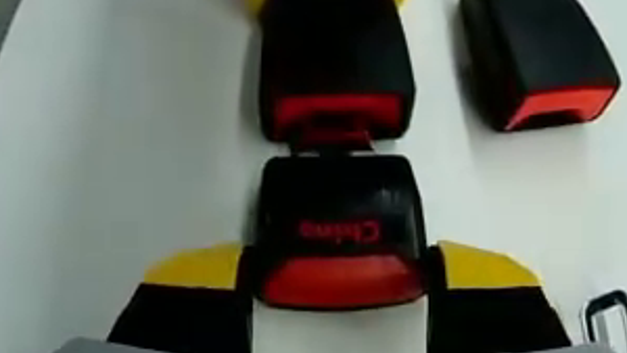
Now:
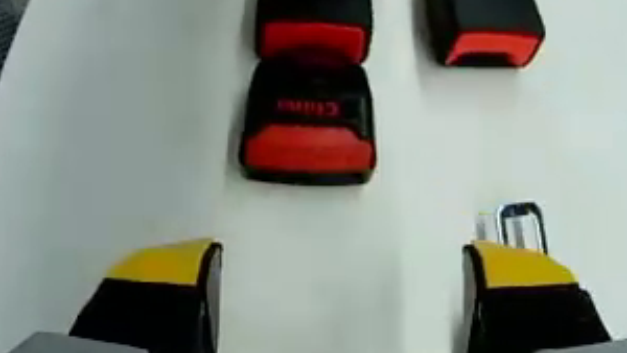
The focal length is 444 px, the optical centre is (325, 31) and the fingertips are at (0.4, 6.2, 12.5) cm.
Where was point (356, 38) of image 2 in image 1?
[391, 109]
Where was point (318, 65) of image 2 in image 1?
[344, 141]
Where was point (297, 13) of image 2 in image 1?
[315, 82]
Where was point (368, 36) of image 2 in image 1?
[408, 107]
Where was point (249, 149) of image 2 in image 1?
[271, 280]
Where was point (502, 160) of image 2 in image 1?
[580, 237]
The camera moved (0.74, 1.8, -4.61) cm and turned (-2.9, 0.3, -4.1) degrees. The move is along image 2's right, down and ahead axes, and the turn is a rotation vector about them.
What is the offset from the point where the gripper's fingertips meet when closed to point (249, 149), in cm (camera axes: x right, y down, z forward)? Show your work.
Same point in image 1: (271, 280)
Lens distortion: too large to triangulate
Depth by eye: about 15.3 cm
Right of the camera: about -2.7 cm
Down from the camera: about 4.2 cm
Offset = (right, down, depth) - fingertips = (-2.7, 4.2, 15.3) - (0.4, 6.2, 12.5) = (-3.1, -2.0, 2.8) cm
Would closing now pinch that exact spot? no
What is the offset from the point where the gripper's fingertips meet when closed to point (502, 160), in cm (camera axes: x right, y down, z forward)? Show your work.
Same point in image 1: (580, 237)
Lens distortion: too large to triangulate
Depth by eye: about 18.4 cm
Right of the camera: about 8.0 cm
Down from the camera: about 5.8 cm
Offset = (right, down, depth) - fingertips = (8.0, 5.8, 18.4) - (0.4, 6.2, 12.5) = (7.6, -0.4, 5.9) cm
Would closing now pinch that exact spot? no
